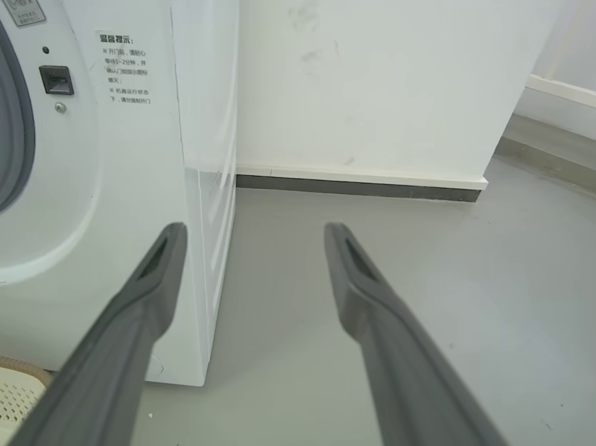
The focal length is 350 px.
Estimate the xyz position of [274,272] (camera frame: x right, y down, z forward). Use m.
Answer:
(-0.054, 0.110, 0.785)

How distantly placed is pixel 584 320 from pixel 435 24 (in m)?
0.691

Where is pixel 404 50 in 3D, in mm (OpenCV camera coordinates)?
(235, -386, 804)

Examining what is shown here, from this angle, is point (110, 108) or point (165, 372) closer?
point (110, 108)

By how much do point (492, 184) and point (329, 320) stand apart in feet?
2.586

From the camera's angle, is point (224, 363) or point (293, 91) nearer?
point (224, 363)

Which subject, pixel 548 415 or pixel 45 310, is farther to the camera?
pixel 548 415

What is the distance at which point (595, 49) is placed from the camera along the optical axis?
127.3cm

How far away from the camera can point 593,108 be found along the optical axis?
135.7 centimetres

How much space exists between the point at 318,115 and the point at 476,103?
37.1cm

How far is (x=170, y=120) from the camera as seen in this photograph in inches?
10.19

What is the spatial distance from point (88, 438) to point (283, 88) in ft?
2.884

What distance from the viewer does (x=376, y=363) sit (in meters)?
0.080

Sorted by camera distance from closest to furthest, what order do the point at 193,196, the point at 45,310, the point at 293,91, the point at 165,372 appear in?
the point at 193,196 → the point at 45,310 → the point at 165,372 → the point at 293,91

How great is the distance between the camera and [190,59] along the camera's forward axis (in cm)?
26.3

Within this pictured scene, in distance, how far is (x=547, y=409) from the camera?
0.621 metres

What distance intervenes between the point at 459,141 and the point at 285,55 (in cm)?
49.2

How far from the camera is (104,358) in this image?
2.54 inches

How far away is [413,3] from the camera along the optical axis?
2.442ft

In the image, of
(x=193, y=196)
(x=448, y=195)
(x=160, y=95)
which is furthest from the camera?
(x=448, y=195)

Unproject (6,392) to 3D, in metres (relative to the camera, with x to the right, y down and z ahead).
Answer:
(-0.390, 0.230, 0.419)

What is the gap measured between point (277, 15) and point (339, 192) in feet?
1.615

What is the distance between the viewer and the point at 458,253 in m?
0.903
